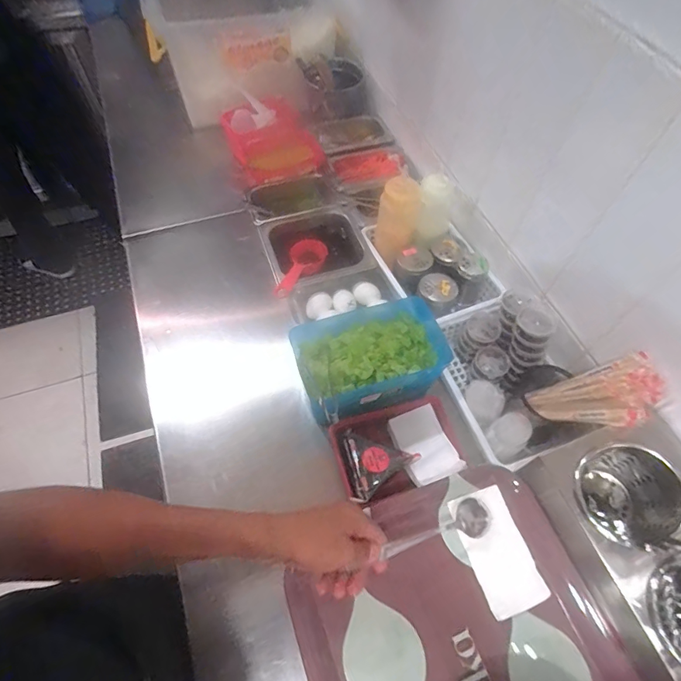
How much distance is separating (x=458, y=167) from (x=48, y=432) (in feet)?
5.183

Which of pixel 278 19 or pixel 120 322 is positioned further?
pixel 120 322

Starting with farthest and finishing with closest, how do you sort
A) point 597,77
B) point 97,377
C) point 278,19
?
point 97,377 > point 278,19 > point 597,77

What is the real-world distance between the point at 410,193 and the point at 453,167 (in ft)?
0.518

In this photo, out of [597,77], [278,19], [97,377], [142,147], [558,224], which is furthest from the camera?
[97,377]

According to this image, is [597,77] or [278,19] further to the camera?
[278,19]

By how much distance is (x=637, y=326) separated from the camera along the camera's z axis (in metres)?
0.518

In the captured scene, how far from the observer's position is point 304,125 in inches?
40.37

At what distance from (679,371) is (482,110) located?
507mm

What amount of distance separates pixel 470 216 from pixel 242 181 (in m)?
0.485

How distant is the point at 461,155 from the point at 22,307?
203.4cm

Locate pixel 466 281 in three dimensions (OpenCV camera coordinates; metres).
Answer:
(0.213, -0.099, 0.724)

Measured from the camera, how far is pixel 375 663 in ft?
1.462

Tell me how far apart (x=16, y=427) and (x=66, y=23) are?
1.455m

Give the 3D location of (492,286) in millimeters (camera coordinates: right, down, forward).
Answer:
(273, -96, 769)

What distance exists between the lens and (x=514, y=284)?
703 mm

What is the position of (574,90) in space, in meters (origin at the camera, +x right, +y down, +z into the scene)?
(0.284, -0.302, 0.518)

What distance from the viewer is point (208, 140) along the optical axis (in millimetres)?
1132

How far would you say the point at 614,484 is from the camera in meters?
0.581

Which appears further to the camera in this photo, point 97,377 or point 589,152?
point 97,377

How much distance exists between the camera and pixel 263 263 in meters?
0.911

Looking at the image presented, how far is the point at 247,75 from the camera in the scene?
1.084 meters

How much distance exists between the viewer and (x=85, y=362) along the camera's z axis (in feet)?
5.406
